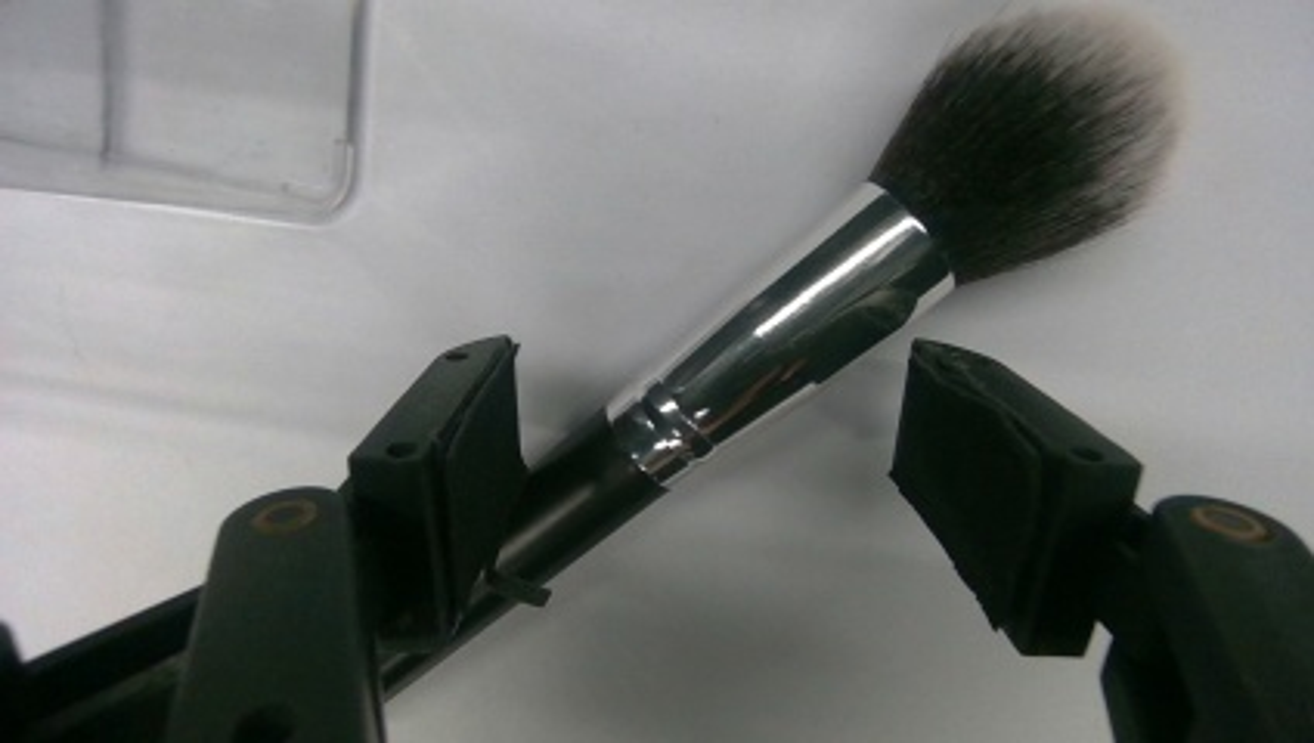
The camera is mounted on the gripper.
If you measured the silver ferrule with a tape, what would you get along its longest side? Roughly is fine. Reply in plain English.
The true length of the silver ferrule, not its pixel size, is 5 cm.
